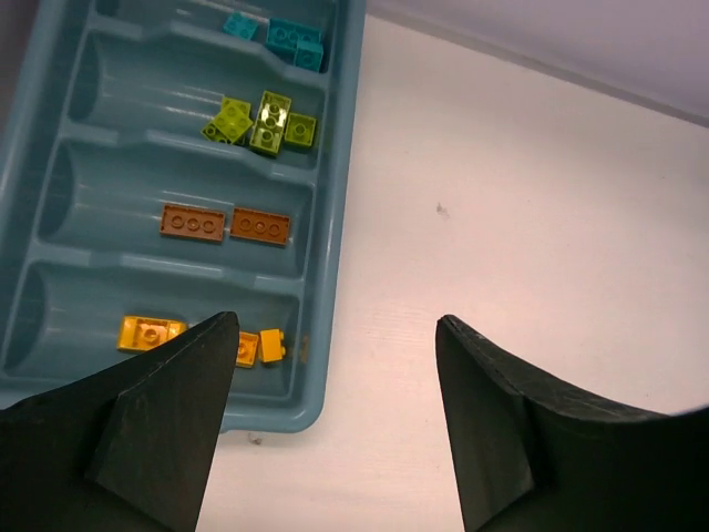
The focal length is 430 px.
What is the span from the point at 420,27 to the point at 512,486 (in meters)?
0.663

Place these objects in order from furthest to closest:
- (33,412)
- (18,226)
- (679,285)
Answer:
(679,285), (18,226), (33,412)

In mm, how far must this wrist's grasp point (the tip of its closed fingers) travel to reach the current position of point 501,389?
75

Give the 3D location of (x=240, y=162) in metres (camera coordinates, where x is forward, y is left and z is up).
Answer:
(0.430, 0.109, 0.109)

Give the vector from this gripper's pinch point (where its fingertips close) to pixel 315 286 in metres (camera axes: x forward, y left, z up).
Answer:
(0.263, 0.028, 0.004)

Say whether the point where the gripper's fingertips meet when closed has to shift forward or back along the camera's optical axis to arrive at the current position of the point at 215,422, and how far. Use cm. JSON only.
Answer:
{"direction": "back", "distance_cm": 2.2}

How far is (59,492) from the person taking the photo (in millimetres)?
62

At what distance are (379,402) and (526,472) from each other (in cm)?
44.3

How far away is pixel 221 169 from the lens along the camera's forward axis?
442 millimetres

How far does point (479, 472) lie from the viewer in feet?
0.324

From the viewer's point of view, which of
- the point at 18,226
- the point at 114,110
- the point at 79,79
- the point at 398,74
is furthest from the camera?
the point at 398,74

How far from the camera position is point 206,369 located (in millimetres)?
118

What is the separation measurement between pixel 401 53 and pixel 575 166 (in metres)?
0.307

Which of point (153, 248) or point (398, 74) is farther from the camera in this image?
point (398, 74)

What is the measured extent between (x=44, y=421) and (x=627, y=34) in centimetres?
78.4

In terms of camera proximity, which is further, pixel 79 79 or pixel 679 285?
pixel 679 285

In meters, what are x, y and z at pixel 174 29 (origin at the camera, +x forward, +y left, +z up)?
(0.430, 0.177, 0.244)

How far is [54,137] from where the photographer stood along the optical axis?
40.1 cm

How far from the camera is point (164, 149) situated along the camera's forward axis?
0.415m

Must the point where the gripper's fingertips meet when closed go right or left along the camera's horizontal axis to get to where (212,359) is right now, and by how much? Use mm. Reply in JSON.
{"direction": "left", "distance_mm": 34}

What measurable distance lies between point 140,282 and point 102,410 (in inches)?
14.97

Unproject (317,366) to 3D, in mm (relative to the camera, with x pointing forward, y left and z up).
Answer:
(395, 30, -85)

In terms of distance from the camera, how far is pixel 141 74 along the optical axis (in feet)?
1.557

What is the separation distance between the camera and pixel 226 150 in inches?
16.61

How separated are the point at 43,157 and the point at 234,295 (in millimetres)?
211

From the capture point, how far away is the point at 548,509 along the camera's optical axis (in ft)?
0.224

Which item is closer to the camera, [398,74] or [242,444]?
[242,444]
